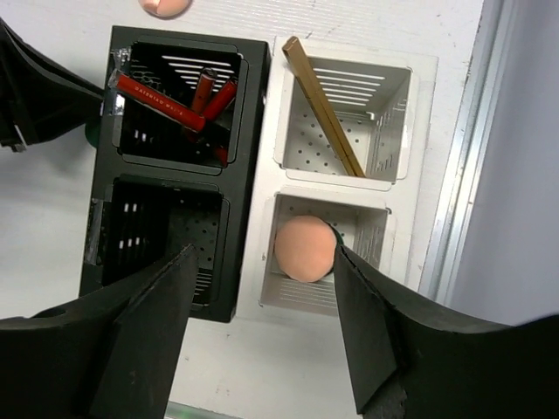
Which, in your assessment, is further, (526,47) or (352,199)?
(526,47)

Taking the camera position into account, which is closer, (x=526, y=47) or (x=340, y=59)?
(x=340, y=59)

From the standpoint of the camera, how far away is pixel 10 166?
1.204 feet

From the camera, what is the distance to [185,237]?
13.17 inches

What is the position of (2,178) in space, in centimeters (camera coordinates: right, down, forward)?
(-30.2, -3.9, 36.8)

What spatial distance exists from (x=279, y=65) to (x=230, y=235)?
115 mm

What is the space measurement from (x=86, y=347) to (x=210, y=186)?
0.17 m

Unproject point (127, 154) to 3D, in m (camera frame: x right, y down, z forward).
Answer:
(-0.103, -0.040, 0.229)

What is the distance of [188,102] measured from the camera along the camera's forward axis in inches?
12.39

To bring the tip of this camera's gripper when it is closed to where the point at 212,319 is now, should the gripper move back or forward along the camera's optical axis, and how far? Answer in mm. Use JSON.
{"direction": "forward", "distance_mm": 77}

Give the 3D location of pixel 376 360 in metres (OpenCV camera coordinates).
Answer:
(0.025, 0.037, 0.087)

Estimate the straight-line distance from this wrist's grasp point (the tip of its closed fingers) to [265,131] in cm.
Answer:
10.2

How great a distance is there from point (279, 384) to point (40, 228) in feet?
1.01

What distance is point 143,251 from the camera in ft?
0.95

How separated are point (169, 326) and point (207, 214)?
227 mm

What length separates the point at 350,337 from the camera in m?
0.12

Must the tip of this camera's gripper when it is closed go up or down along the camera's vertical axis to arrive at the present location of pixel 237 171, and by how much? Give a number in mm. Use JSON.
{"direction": "up", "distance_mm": 45}

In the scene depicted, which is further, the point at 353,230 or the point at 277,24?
the point at 277,24

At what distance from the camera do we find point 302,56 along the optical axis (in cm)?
21.2

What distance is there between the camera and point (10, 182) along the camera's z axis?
0.37 metres

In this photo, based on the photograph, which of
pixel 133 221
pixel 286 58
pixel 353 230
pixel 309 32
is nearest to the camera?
pixel 286 58

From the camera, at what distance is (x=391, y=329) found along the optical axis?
7.6 centimetres

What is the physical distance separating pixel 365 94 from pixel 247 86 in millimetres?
101

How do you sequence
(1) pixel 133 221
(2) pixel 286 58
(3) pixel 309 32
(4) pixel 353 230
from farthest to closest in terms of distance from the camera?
(3) pixel 309 32
(4) pixel 353 230
(1) pixel 133 221
(2) pixel 286 58

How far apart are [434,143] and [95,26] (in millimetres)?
376

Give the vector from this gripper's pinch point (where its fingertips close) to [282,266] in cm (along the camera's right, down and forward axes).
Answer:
(0.9, 3.1, 16.3)

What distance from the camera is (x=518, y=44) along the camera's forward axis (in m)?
0.36
